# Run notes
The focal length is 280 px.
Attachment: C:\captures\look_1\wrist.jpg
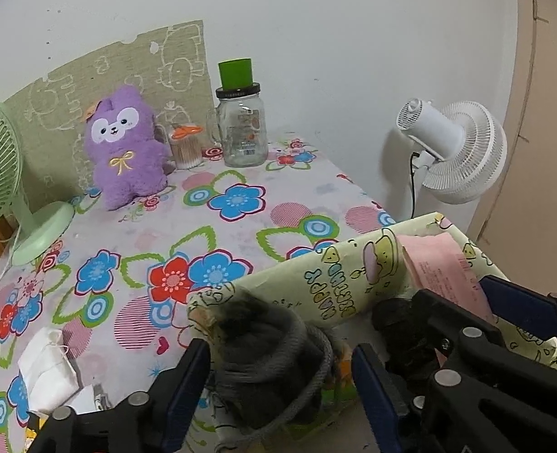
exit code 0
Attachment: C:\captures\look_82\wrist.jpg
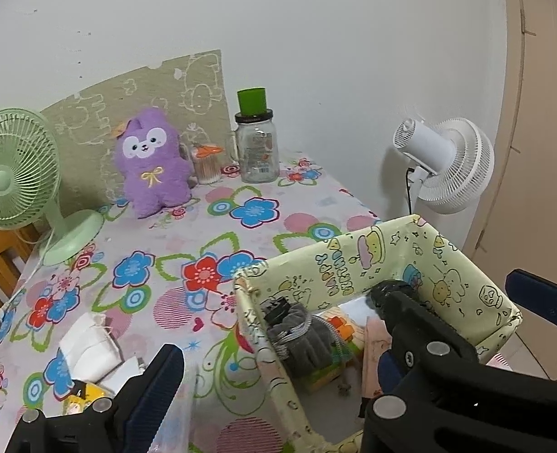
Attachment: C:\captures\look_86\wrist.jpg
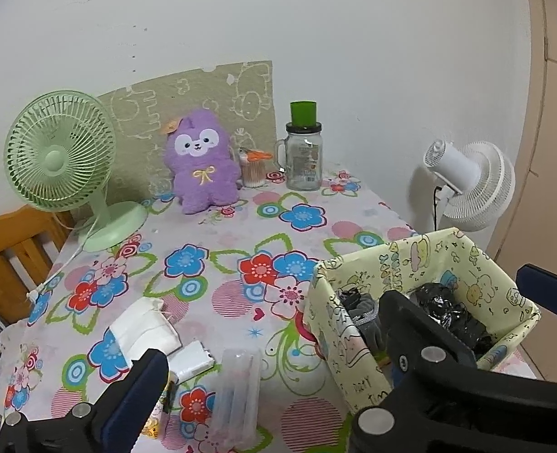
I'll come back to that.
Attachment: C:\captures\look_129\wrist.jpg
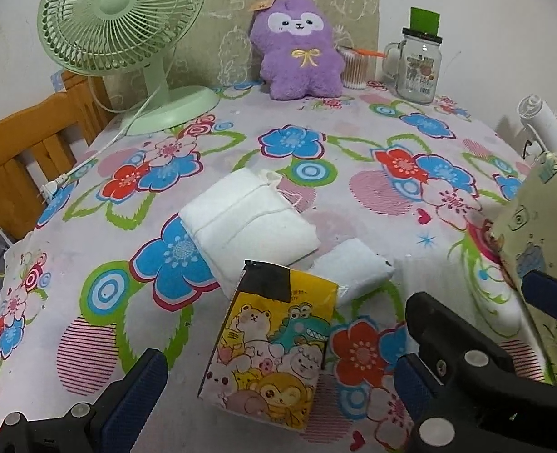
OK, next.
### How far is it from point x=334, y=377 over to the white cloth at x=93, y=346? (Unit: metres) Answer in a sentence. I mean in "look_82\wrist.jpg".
The white cloth at x=93, y=346 lies at a distance from point x=334, y=377 of about 0.262 meters.

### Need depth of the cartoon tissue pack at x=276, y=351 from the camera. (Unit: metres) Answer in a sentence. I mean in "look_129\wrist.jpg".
The cartoon tissue pack at x=276, y=351 sits 0.113 meters from the camera.

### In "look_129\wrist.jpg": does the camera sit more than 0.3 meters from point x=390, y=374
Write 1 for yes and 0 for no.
0

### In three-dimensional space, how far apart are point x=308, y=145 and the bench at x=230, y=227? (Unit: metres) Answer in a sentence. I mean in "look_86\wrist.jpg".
The straight-line distance between point x=308, y=145 and the bench at x=230, y=227 is 0.224 meters.

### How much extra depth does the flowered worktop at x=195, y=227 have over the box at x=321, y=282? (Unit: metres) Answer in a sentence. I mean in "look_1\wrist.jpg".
The extra depth of the flowered worktop at x=195, y=227 over the box at x=321, y=282 is 0.186 meters.

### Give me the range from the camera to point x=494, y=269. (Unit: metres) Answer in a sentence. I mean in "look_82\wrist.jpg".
The range from the camera to point x=494, y=269 is 1.006 meters.

